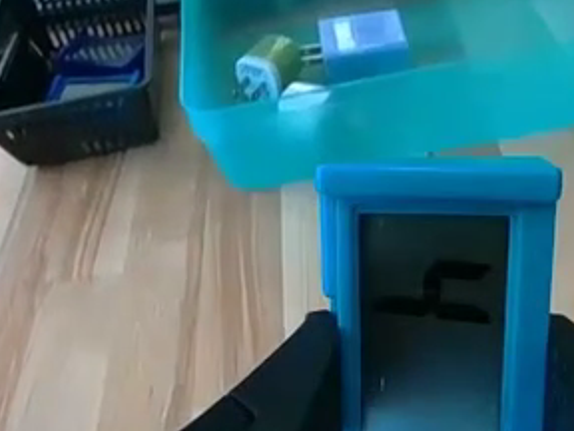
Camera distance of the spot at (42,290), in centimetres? approximately 37.0 cm
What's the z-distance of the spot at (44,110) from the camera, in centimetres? approximately 39.5 cm
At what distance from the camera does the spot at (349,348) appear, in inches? approximately 3.8 in
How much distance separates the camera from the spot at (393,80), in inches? approximately 13.2 in
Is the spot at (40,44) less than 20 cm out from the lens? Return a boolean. false
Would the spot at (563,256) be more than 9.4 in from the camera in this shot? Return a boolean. true
